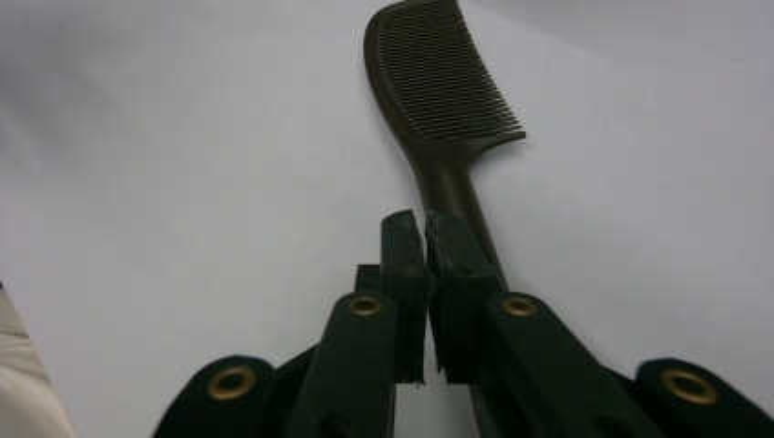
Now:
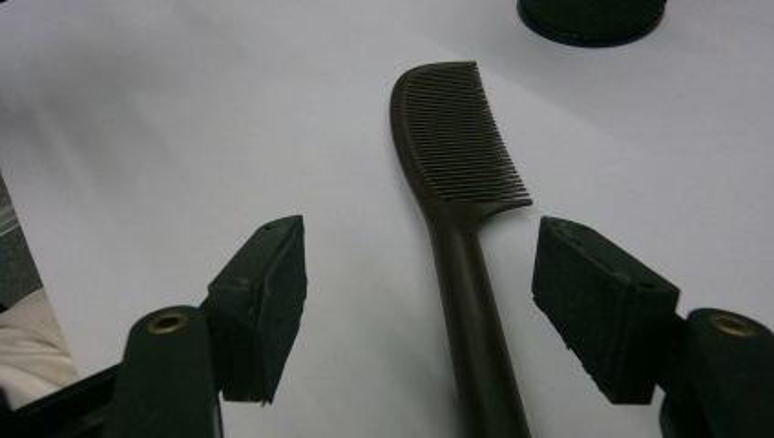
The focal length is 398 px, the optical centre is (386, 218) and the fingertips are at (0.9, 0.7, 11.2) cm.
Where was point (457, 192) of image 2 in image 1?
[442, 130]
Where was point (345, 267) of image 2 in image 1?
[327, 222]
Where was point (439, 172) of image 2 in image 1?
[421, 111]
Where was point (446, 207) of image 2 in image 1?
[431, 146]
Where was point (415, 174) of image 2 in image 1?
[396, 116]
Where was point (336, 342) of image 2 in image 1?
[321, 301]
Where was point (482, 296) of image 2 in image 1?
[478, 236]
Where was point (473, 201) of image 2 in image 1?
[461, 138]
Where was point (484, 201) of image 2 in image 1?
[473, 137]
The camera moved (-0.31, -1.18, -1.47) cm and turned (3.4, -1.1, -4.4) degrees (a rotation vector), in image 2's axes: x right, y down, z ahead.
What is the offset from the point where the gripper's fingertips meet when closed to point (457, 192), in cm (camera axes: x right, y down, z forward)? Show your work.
In image 1: (442, 130)
Lens distortion: small
With the camera's turn undone = (442, 130) rotated by (-3.4, 1.1, 4.4) degrees = (455, 159)
Shift in y = 159 - 192 = -33 px
Pixels from centre = 159 - 218 = -59 px
Depth = (focal length * move down - pixels from centre * move ahead) / shift = (398 * (-1.18) - (-59) * (-1.47)) / (-33) = (-469.64 - 86.73) / (-33) = -556.37 / (-33) = 16.9 cm
Right of the camera = (x - centre x) * depth / focal length = (457 - 386) * 16.9 / 398 = 3.0 cm
Down from the camera = (y - centre y) * depth / focal length = (192 - 218) * 16.9 / 398 = -1.1 cm
Offset = (right, down, depth) - fingertips = (3.0, -1.1, 16.9) - (0.9, 0.7, 11.2) = (2.1, -1.8, 5.7) cm
Between the fingers? no
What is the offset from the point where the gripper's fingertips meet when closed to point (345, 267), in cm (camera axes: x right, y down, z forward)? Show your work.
In image 1: (327, 222)
Lens distortion: small
With the camera's turn undone = (327, 222) rotated by (-3.4, 1.1, 4.4) degrees = (334, 241)
Shift in y = 241 - 267 = -26 px
Pixels from centre = 241 - 218 = 23 px
Depth = (focal length * move down - pixels from centre * move ahead) / shift = (398 * (-1.18) - 23 * (-1.47)) / (-26) = (-469.64 - (-33.81)) / (-26) = -435.83 / (-26) = 16.8 cm
Right of the camera = (x - centre x) * depth / focal length = (345 - 386) * 16.8 / 398 = -1.7 cm
Down from the camera = (y - centre y) * depth / focal length = (267 - 218) * 16.8 / 398 = 2.1 cm
Offset = (right, down, depth) - fingertips = (-1.7, 2.1, 16.8) - (0.9, 0.7, 11.2) = (-2.6, 1.4, 5.6) cm
Between the fingers? no
